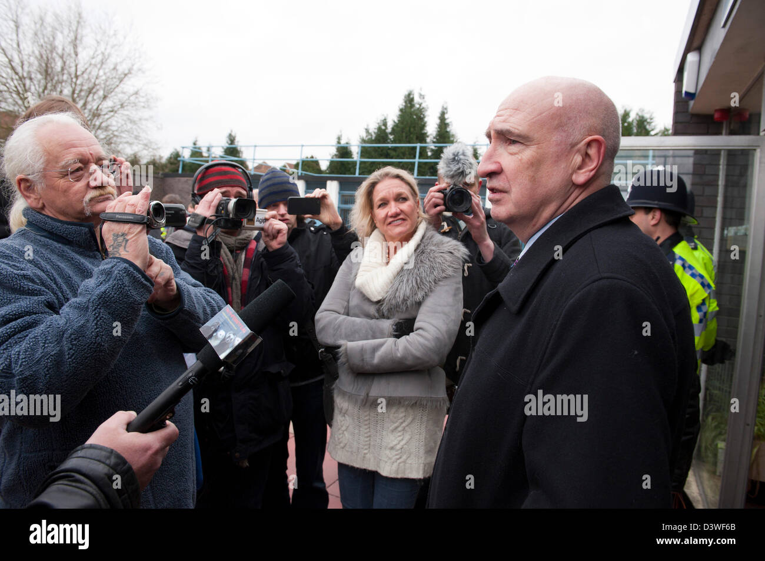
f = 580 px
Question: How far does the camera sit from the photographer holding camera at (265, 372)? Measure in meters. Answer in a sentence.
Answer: The distance from the camera to the photographer holding camera at (265, 372) is 1.776 meters.

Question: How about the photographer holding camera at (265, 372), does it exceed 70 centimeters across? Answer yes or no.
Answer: No.

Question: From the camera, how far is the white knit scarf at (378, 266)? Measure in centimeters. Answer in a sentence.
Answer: The distance from the camera to the white knit scarf at (378, 266) is 182.2 centimeters.

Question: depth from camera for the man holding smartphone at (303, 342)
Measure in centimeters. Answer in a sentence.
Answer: The depth of the man holding smartphone at (303, 342) is 198.8 centimeters.

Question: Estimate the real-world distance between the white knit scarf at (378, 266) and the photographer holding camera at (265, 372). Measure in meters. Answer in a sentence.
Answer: The direct distance between the white knit scarf at (378, 266) and the photographer holding camera at (265, 372) works out to 0.476 meters.

